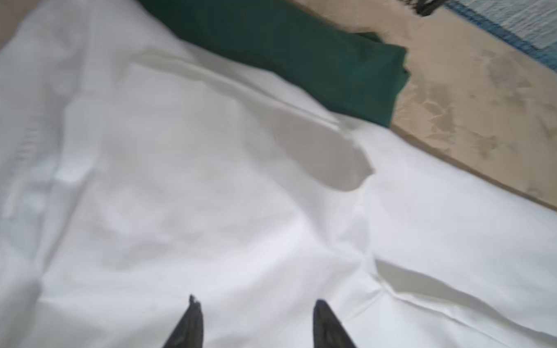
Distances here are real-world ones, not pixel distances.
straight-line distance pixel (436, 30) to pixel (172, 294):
334 mm.
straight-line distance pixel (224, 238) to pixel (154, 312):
62 mm.
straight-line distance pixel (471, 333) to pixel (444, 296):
42 mm.
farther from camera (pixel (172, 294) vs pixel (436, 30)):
Pixel (436, 30).
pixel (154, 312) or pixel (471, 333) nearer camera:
Pixel (154, 312).
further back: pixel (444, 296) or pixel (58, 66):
Pixel (444, 296).
